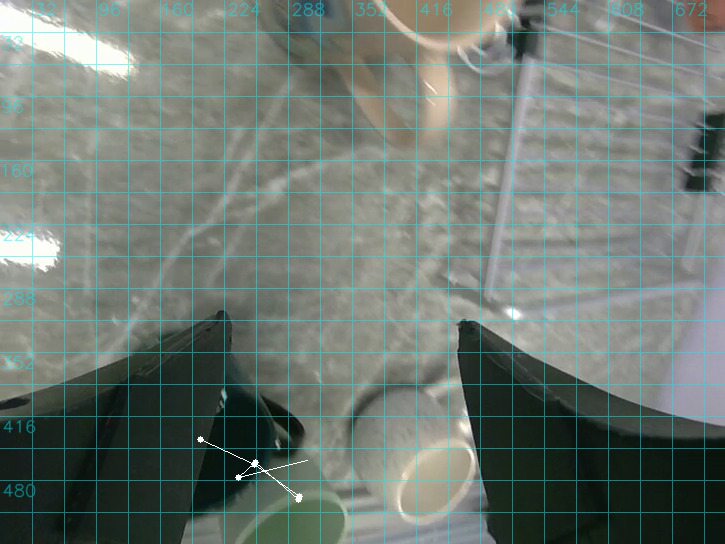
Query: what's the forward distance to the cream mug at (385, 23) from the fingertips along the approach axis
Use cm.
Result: ~10.4 cm
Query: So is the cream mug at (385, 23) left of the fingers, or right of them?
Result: right
